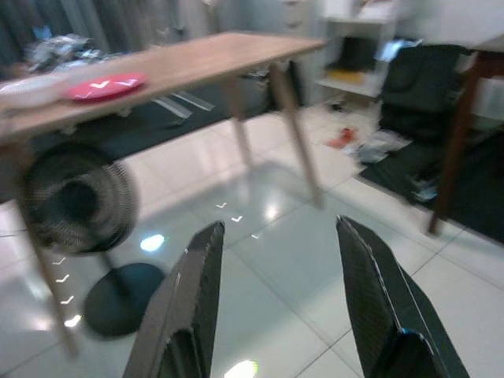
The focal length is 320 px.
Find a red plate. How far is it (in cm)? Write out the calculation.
Location: (105, 85)
Opposite edges: (68, 97), (145, 79)
Size in the image = √((145 - 68)² + (97 - 79)²) = 79 px
Physical size ≈ 18.9 cm
Depth = focal length · physical size / size in the image = 320 · 18.9 / 79 = 76.6 cm
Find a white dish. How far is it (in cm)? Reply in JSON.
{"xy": [31, 88], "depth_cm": 84.3}
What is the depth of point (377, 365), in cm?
7.4
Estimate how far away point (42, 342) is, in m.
0.997
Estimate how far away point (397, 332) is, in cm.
6.7
